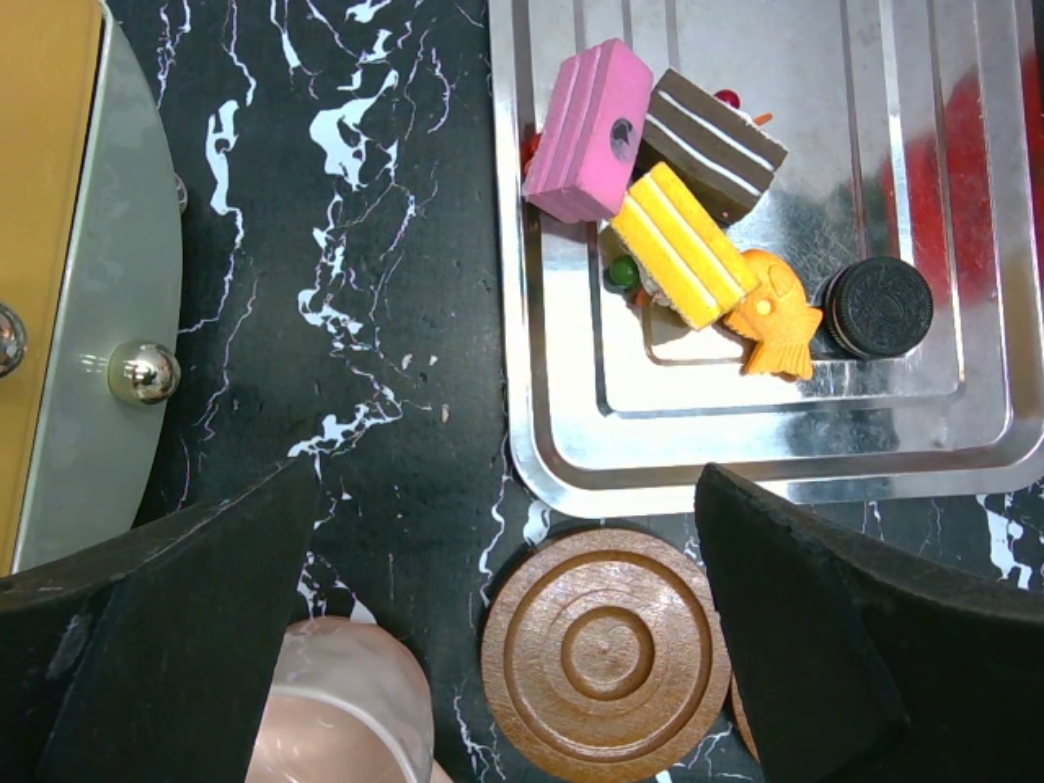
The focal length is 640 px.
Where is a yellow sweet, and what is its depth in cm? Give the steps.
Location: (664, 227)
Endpoints: (632, 186), (730, 308)
Apparent size = sqrt((730 - 632)^2 + (308 - 186)^2) = 156 px
Physical size ≈ 6.4 cm
Depth = focal length * physical size / apparent size = 640 * 6.4 / 156 = 26.3 cm
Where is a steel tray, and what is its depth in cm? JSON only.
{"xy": [904, 101], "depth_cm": 30.3}
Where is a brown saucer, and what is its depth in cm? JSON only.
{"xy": [607, 669], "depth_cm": 27.5}
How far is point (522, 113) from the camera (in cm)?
28.7
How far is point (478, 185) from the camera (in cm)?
29.0
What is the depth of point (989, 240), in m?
0.30
